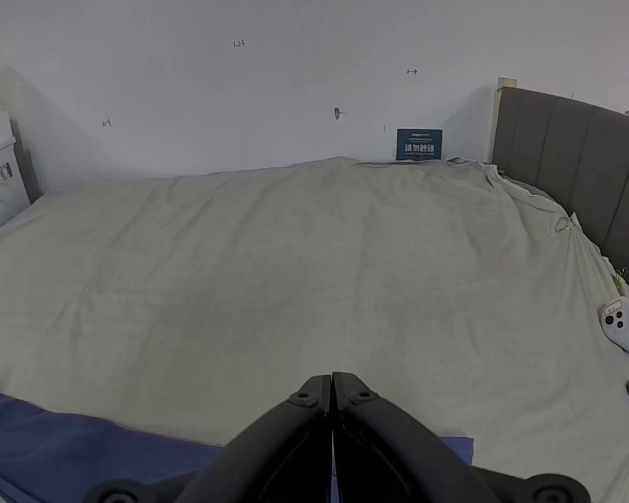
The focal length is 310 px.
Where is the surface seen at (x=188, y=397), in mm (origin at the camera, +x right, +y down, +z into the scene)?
(-159, 181, 336)

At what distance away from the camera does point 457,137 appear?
1047 mm

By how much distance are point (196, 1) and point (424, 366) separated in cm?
128.0

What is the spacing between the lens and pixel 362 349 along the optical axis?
0.382 meters

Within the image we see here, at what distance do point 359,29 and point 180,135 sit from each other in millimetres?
784

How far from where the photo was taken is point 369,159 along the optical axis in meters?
1.123

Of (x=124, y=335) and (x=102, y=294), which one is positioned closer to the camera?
(x=124, y=335)

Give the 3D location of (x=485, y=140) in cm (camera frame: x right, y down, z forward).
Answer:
(67.6, -44.2, 104.1)

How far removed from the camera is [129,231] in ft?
2.332

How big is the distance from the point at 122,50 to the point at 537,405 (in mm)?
1566

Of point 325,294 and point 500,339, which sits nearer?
point 500,339

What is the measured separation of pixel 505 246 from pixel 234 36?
1072mm

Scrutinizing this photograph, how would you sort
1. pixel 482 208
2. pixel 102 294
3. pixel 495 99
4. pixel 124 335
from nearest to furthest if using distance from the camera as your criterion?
pixel 124 335 → pixel 102 294 → pixel 482 208 → pixel 495 99

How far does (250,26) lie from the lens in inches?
34.39

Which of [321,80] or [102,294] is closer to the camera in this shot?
[102,294]

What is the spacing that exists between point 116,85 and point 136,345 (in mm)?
1143

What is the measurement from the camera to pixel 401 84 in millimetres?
964

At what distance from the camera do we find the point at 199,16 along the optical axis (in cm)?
84.7

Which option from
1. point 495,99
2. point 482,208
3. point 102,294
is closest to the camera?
point 102,294

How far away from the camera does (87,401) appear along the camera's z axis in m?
0.316

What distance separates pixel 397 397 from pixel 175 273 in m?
0.444

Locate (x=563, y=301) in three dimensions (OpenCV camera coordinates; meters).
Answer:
(0.400, 0.084, 0.380)

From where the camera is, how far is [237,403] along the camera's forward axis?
1.080 feet
